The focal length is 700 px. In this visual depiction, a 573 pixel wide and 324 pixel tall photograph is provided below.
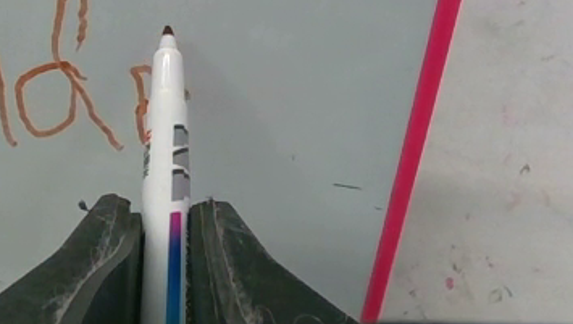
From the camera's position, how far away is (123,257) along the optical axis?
0.103 metres

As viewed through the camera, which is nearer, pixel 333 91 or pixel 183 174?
pixel 183 174

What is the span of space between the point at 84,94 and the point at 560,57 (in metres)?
0.280

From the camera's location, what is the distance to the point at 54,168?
238 millimetres

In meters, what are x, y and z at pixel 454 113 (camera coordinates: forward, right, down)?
(0.379, 0.085, -0.026)

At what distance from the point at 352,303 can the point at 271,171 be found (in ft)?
0.210

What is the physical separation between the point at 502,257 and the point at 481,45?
122 mm

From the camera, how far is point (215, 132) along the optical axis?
228mm

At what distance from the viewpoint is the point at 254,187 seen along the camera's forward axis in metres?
0.240

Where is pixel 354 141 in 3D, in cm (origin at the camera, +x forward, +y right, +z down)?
(22.8, 2.1, -0.7)

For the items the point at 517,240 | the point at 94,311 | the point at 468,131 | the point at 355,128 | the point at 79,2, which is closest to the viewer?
the point at 94,311

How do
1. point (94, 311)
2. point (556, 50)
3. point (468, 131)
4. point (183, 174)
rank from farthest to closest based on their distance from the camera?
point (556, 50) → point (468, 131) → point (183, 174) → point (94, 311)

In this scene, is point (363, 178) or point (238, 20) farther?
point (363, 178)

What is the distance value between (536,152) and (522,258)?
59 millimetres

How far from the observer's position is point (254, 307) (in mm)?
85

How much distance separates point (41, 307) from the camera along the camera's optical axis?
8.1 centimetres

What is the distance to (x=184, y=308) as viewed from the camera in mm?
115

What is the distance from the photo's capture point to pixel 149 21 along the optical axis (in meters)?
0.207

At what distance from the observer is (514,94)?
1.271 ft

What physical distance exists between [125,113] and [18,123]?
0.038 m

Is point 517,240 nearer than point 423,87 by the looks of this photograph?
No

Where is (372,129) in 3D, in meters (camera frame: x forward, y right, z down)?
(0.225, 0.026, -0.010)

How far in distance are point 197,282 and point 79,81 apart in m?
0.132
